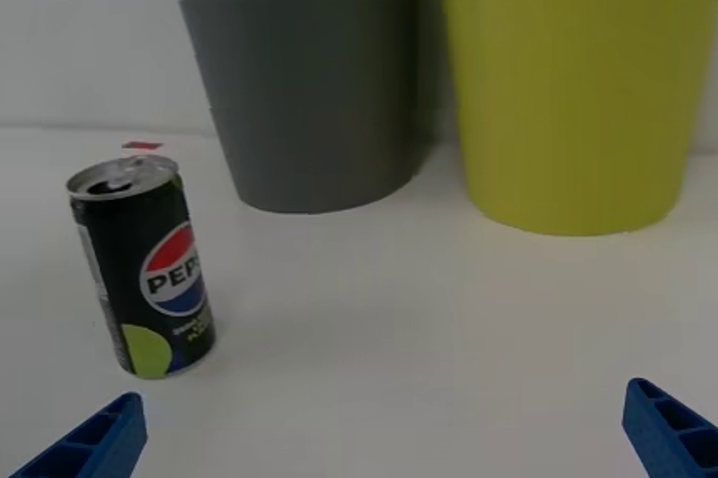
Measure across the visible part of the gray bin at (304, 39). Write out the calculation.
Real size ≈ 16.0 cm
Edge pixels: (199, 59), (415, 40)
Apparent size = √((415 - 199)² + (59 - 40)²) = 217 px
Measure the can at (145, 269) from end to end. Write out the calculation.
Real size ≈ 11.2 cm
Edge pixels: (117, 158), (171, 373)
Apparent size = √((171 - 117)² + (373 - 158)²) = 222 px
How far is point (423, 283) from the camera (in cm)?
39.9
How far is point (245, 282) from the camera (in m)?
0.416
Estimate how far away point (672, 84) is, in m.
0.394
